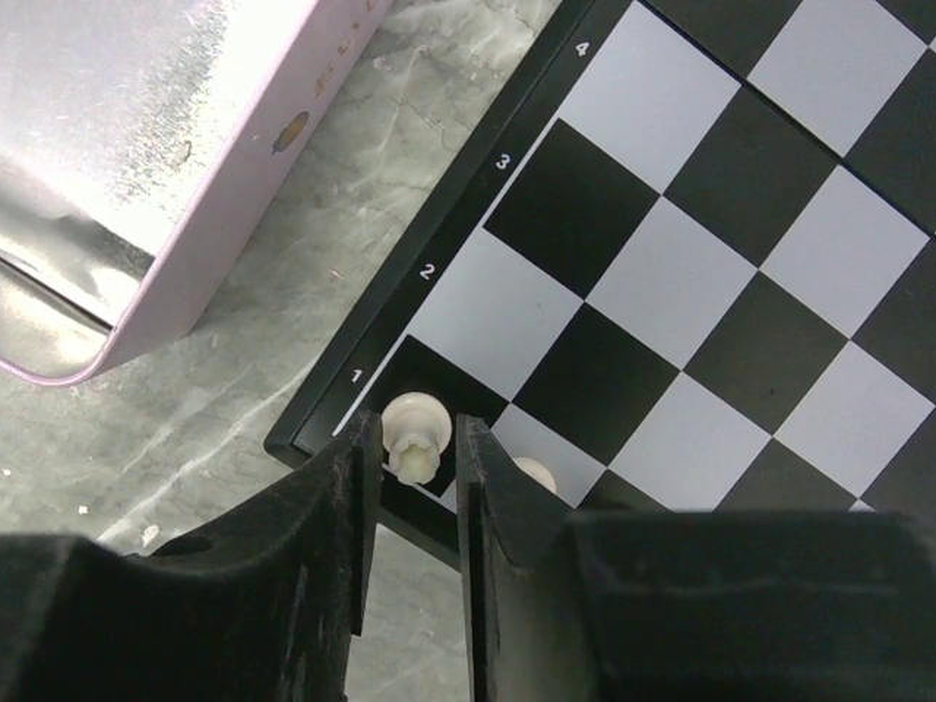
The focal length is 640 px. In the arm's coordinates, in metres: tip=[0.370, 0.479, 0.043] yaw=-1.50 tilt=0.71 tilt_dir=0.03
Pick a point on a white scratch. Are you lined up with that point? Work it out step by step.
White scratch: pixel (192, 464)
Where the gripper would land if lowered straight down: (418, 421)
Error right in the image: about -0.065 m
Error up in the image: about -0.019 m
Image right, in the arm's axes = (cos(yaw), sin(yaw)) = (cos(-1.50), sin(-1.50)) = (0.071, -0.997)
Image up, in the arm's axes = (-sin(yaw), cos(yaw)) = (0.997, 0.071)
Move = error right * image right + error up * image up = -0.065 * (0.071, -0.997) + (-0.019) * (0.997, 0.071) = (-0.024, 0.063) m
Goal = tip + move = (0.370, 0.479) + (-0.024, 0.063) = (0.346, 0.542) m
Distance to move = sqrt((-0.024)^2 + 0.063^2) = 0.067 m
Lined up (within 0.02 m)? 0.067 >= 0.02, so no
